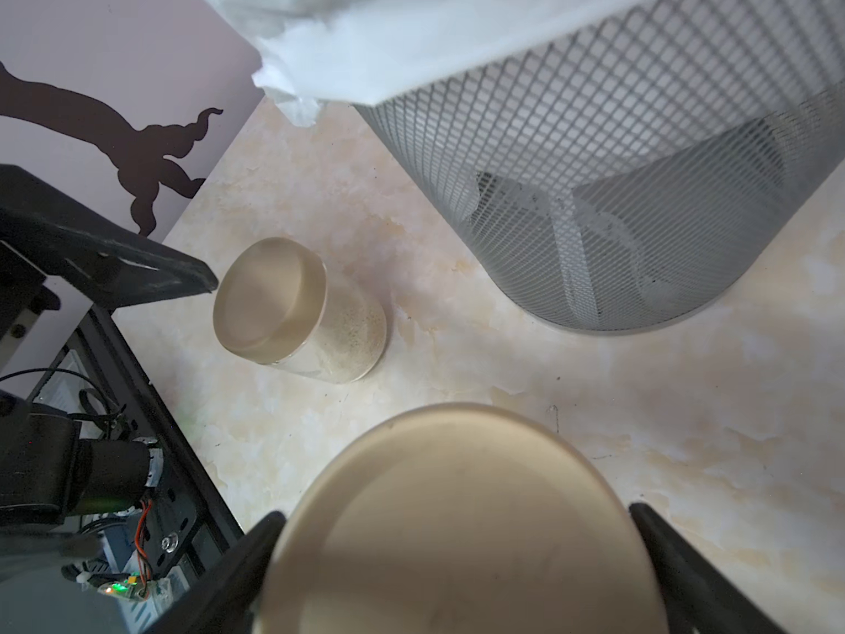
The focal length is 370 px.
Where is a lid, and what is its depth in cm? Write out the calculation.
Position in the image: (460, 546)
Edges: (282, 533), (638, 533)
Span in the image = 638 - 282 = 356 px
Physical span ~ 7.9 cm
Distance from the camera = focal length * physical span / span in the image = 370 * 7.9 / 356 = 8.2 cm
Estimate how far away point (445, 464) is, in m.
0.088
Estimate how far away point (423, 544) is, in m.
0.083
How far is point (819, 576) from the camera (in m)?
0.194
